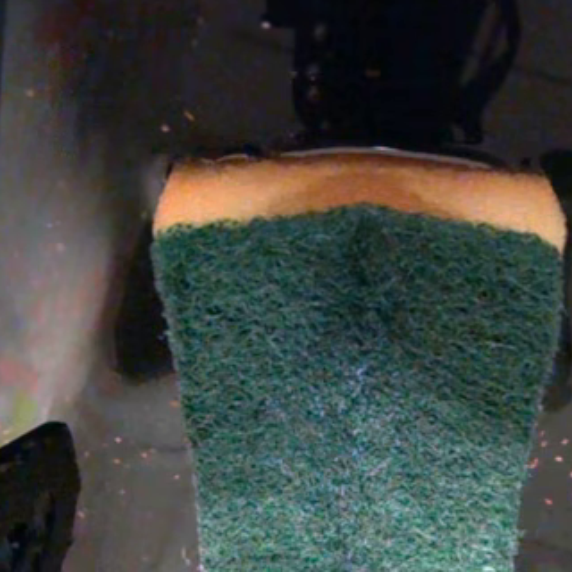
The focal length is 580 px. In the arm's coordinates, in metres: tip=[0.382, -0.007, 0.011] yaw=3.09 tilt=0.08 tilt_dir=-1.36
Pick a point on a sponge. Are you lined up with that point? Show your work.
Sponge: at (360, 395)
Spot straight below the gripper: (330, 455)
Error right in the image ≈ 0.004 m
Error up in the image ≈ 0.019 m
Image right, in the arm's axes = (cos(yaw), sin(yaw)) = (cos(3.09), sin(3.09)) = (-0.999, 0.052)
Image up, in the arm's axes = (-sin(yaw), cos(yaw)) = (-0.052, -0.999)
Move = error right × image right + error up × image up = 0.004 × (-0.999, 0.052) + 0.019 × (-0.052, -0.999) = (-0.005, -0.019) m
Target = tip + move = (0.382, -0.007) + (-0.005, -0.019) = (0.377, -0.026) m
Length of the move = √((-0.005)² + (-0.019)²) = 0.01965 m
Lined up (within 0.02 m)? 0.01965 < 0.02, so yes
